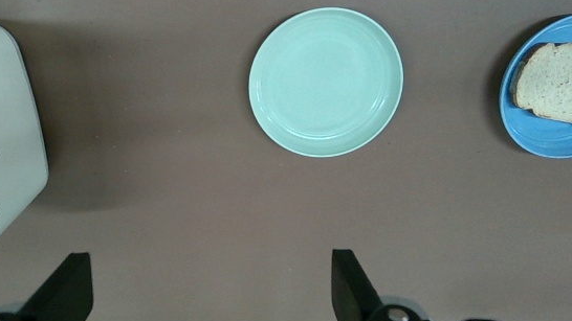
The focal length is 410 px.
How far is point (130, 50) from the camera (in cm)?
53.1
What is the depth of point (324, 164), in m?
0.582
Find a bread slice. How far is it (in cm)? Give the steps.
Location: (543, 81)
Opposite edges: (541, 45), (541, 116)
Size in the image = 116 - 45 = 71 px
Actual size ~ 9.5 cm
Distance from the camera = focal length * actual size / size in the image = 410 * 9.5 / 71 = 54.9 cm
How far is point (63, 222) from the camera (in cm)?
61.0
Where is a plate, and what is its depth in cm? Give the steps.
Location: (326, 71)
Opposite edges: (249, 82), (402, 82)
Size in the image = 402 - 249 = 153 px
Actual size ~ 20.0 cm
Distance from the camera = focal length * actual size / size in the image = 410 * 20.0 / 153 = 53.6 cm
